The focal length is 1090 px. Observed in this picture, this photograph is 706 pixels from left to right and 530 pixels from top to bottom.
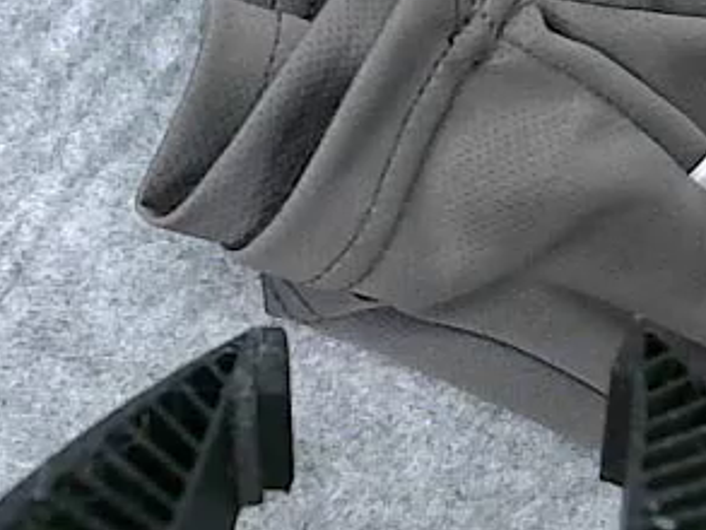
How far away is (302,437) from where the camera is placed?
22.5 centimetres

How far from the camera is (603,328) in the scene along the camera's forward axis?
195 mm

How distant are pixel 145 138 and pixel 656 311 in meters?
0.096

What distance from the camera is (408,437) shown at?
0.226 m

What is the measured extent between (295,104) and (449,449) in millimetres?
89

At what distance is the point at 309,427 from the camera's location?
8.81 inches

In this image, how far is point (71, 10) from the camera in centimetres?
19.2

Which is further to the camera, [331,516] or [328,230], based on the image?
[331,516]

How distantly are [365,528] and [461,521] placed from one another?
2.0cm

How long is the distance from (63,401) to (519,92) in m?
0.109

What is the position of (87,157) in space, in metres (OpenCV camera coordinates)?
(-0.049, -0.020, 0.202)

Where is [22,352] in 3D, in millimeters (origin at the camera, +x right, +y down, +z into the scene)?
(-64, 17, 214)

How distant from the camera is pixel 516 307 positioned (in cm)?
19.4

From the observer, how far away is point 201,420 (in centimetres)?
11.9

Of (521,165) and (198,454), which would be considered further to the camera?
(521,165)

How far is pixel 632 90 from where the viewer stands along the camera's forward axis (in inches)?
6.97

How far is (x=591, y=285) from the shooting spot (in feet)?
0.616

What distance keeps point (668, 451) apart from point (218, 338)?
0.121 m

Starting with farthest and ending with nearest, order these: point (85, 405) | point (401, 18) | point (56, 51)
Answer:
point (85, 405)
point (56, 51)
point (401, 18)

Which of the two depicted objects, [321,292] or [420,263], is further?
[321,292]

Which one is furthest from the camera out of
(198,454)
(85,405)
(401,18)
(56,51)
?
(85,405)

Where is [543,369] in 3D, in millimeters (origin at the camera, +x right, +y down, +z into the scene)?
(36, 20, 209)

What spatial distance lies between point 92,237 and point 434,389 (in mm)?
74
